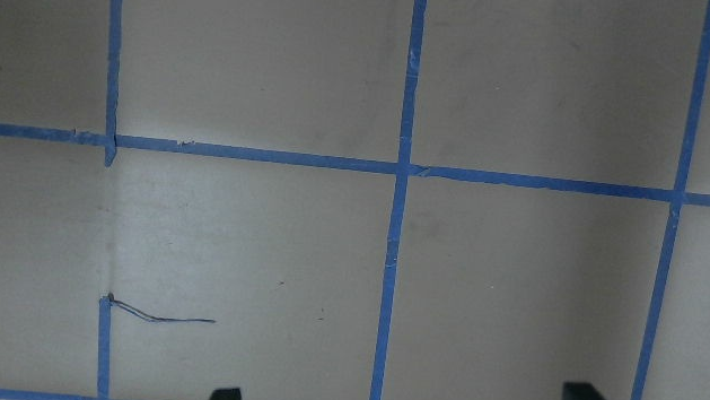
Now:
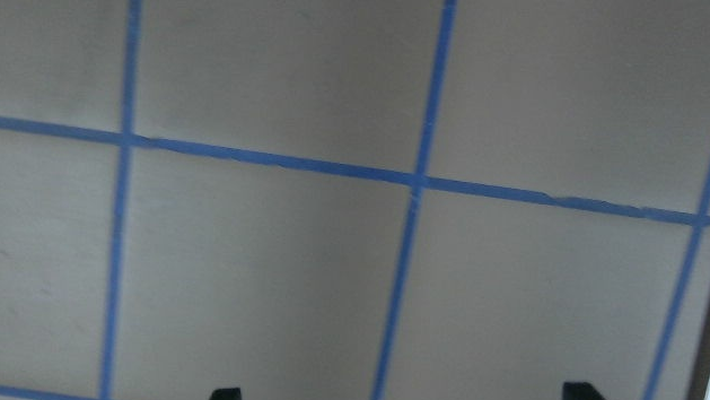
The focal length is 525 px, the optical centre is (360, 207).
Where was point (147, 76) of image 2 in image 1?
[425, 109]
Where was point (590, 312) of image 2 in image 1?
out of view
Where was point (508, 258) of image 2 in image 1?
out of view
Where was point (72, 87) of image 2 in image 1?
[354, 122]
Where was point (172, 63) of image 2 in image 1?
[449, 96]
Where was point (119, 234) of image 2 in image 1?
[390, 259]
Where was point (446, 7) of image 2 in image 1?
[706, 33]
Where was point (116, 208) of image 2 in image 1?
[389, 235]
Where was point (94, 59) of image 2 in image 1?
[376, 95]
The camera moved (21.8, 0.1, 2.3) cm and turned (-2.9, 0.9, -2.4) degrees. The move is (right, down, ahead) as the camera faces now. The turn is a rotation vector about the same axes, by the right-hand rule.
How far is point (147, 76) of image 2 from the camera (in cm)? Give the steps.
In image 1: (425, 109)
Lens distortion: small
With the camera's turn undone = (425, 109) rotated by (2.9, -0.9, 2.4) degrees = (422, 84)
Shift in x = 422 - 147 = 275 px
Pixels from centre = 422 - 360 = 62 px
Depth = (focal length × move right - pixels from centre × move ahead) / shift = (525 × 21.8 - 62 × 2.3) / 275 = (11445 - 142.6) / 275 = 11302.4 / 275 = 41.1 cm
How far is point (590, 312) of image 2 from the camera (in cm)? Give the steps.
In image 1: out of view, so can't triangulate
Depth ≈ 45.1 cm
